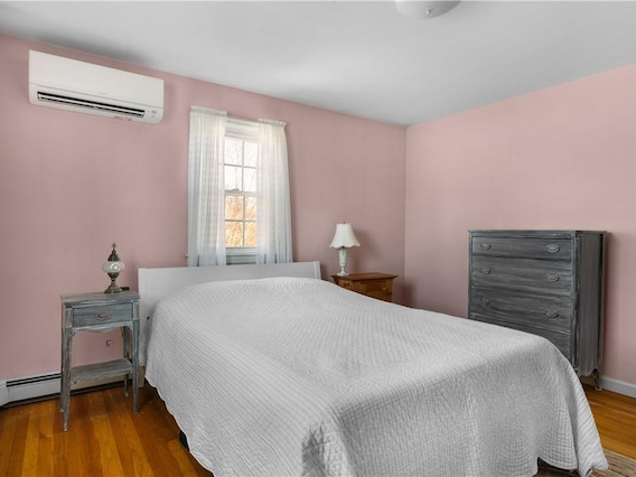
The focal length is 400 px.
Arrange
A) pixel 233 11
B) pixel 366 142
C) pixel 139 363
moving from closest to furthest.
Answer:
pixel 233 11
pixel 139 363
pixel 366 142

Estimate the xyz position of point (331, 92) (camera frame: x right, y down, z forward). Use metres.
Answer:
(0.12, -1.24, 3.38)

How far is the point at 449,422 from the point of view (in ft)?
4.56

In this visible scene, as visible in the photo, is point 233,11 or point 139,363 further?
point 139,363

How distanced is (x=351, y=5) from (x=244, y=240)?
194cm

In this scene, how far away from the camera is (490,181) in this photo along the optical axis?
366 cm

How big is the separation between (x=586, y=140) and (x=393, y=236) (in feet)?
6.26

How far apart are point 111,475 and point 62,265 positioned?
146cm

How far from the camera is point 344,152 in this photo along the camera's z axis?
12.9 feet

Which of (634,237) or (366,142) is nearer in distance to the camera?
(634,237)

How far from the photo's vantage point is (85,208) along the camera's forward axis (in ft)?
8.81

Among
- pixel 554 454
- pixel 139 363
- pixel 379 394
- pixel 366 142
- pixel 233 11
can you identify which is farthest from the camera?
pixel 366 142

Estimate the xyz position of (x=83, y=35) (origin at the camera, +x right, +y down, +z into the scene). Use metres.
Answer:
(-1.45, -1.25, 2.41)

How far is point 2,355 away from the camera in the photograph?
244cm

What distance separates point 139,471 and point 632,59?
3872 mm

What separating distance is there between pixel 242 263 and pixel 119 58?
1747mm

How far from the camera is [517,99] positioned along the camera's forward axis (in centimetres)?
345

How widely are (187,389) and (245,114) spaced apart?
7.61 feet

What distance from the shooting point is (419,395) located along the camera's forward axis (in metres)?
1.35

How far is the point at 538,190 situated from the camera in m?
3.33

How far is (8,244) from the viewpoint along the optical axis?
2.45 metres

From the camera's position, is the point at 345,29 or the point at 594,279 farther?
the point at 594,279

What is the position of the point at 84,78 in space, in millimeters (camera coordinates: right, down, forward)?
(-1476, -1008, 2470)
